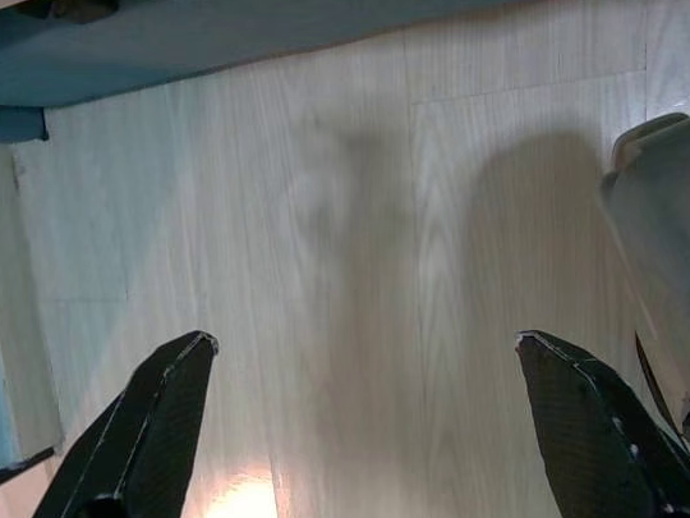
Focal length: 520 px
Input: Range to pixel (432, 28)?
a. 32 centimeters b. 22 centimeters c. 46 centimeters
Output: c
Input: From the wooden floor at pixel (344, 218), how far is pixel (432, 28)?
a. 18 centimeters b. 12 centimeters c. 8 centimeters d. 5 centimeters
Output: a
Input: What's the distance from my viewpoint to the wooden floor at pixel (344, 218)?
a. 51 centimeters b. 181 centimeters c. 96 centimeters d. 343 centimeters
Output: a
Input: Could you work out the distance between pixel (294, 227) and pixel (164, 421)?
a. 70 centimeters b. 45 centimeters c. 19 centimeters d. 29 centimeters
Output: b
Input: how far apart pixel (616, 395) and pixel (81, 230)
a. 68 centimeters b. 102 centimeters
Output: a
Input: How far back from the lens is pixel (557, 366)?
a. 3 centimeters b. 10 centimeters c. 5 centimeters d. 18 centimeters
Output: b
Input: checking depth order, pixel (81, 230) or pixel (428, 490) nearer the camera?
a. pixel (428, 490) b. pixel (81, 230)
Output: a
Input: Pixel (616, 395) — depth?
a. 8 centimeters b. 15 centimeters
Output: a
